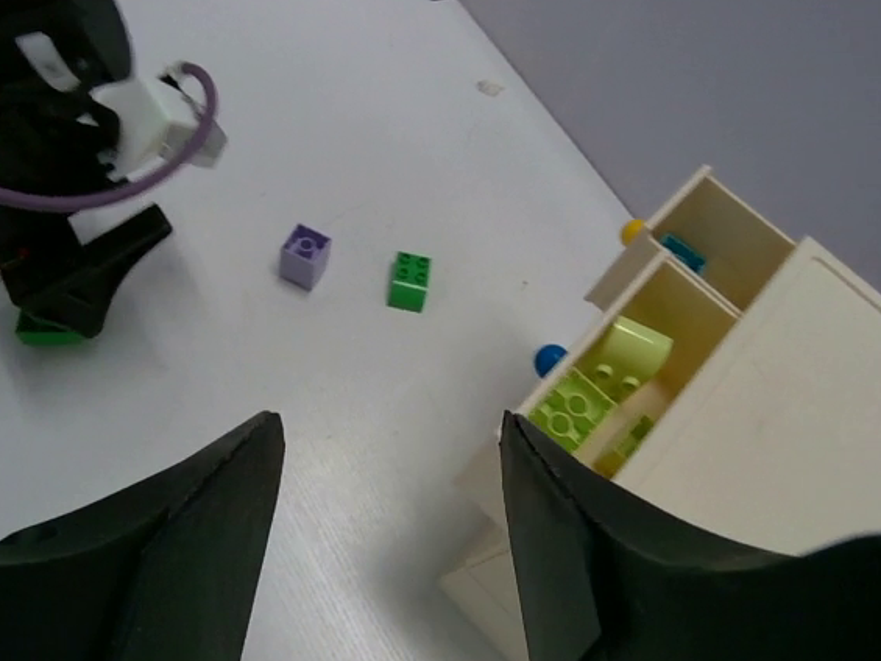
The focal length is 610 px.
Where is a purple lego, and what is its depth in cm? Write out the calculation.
Position in the image: (307, 248)
Edges: (292, 281), (316, 232)
Apparent span = √((316 - 292)² + (281 - 232)²) = 55 px
Real span ≈ 4.6 cm
Distance from the camera = focal length × real span / apparent span = 610 × 4.6 / 55 = 51.0 cm
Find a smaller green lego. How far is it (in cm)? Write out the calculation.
Position in the image: (410, 272)
Edges: (404, 309), (415, 254)
Apparent span = √((415 - 404)² + (309 - 254)²) = 56 px
Real span ≈ 5.0 cm
Distance from the camera = focal length × real span / apparent span = 610 × 5.0 / 56 = 54.5 cm
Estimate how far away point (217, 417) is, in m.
0.466
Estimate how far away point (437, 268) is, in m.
0.571
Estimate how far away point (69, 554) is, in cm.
6.5
